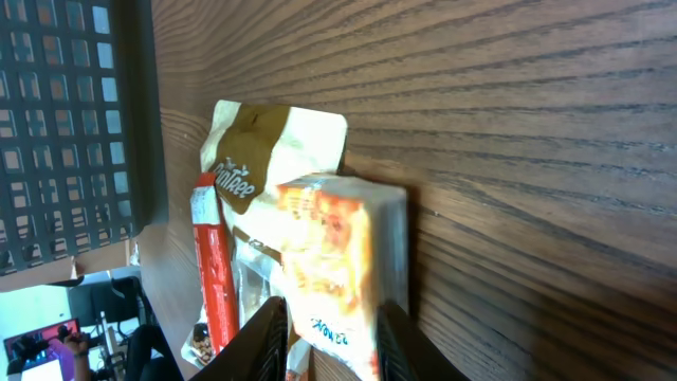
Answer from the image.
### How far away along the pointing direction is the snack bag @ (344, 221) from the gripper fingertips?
29 mm

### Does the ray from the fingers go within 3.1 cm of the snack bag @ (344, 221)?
yes

